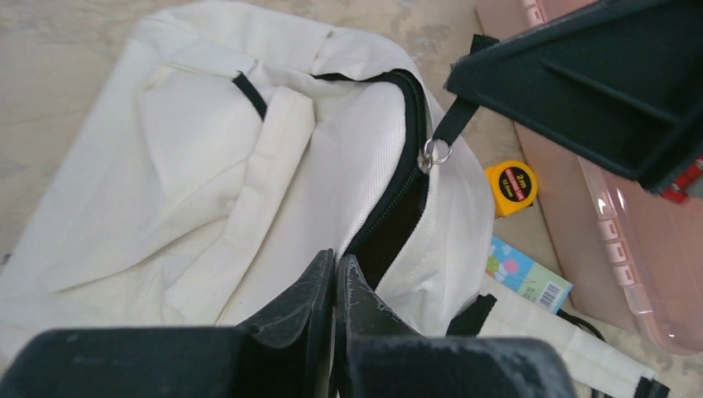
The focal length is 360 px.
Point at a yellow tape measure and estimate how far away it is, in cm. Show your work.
Position in the image: (511, 176)
Edges: (507, 161), (519, 210)
Span in the image = sqrt((519 - 507)^2 + (210 - 161)^2) = 50 px
True span ≈ 5.6 cm
Depth = focal length * true span / span in the image = 360 * 5.6 / 50 = 40.3 cm
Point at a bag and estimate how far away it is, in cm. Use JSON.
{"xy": [257, 157], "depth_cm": 31.5}
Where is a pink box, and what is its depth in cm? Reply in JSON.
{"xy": [626, 234], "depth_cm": 29.6}
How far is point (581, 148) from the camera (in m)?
0.14
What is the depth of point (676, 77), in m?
0.12
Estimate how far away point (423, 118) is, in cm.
18.8
